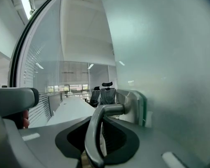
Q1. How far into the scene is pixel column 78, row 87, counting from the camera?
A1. ~3.01 meters

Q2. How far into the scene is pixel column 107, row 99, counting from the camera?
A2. ~1.89 meters

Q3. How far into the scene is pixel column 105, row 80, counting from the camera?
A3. ~3.62 meters

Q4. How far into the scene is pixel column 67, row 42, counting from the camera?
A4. ~2.56 meters

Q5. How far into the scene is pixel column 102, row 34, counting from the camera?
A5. ~2.78 meters

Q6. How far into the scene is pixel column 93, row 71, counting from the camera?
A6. ~3.34 meters

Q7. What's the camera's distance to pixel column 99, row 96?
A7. ~2.68 meters

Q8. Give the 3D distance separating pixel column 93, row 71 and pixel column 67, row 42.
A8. ~2.10 meters

